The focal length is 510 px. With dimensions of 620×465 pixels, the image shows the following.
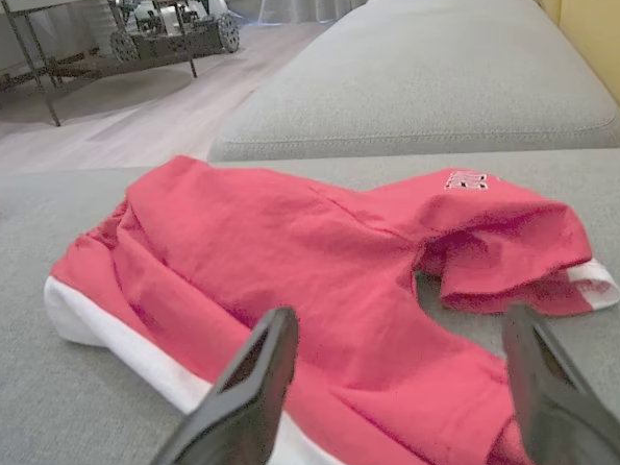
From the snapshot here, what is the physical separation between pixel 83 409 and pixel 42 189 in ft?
1.037

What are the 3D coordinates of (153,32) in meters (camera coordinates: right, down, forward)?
(-0.809, -1.052, 2.882)

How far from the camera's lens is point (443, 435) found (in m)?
0.168

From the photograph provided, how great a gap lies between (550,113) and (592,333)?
0.440 metres

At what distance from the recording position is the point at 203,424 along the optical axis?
8.0cm

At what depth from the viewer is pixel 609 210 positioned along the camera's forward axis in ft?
1.007

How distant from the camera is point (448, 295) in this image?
9.33 inches

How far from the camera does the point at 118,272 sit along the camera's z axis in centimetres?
29.5

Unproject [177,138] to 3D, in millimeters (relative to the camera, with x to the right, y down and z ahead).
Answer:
(-423, -308, 1784)

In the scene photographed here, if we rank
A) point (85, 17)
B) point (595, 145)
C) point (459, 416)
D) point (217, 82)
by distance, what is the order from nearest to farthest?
point (459, 416)
point (595, 145)
point (217, 82)
point (85, 17)

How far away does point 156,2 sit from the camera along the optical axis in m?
2.858

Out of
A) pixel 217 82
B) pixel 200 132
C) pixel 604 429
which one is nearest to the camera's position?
pixel 604 429

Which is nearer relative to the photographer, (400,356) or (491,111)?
(400,356)

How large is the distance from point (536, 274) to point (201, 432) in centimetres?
18.0

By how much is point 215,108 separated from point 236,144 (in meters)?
1.396

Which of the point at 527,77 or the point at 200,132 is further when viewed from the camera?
the point at 200,132

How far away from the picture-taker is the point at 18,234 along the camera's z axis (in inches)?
16.94

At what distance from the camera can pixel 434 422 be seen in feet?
0.566

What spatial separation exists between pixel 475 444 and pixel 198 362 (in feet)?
0.412

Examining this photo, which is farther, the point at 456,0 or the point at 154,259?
the point at 456,0

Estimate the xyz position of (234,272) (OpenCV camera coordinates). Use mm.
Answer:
(-33, 19, 248)

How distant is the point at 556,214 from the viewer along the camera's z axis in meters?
0.225

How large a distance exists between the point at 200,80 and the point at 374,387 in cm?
240.9
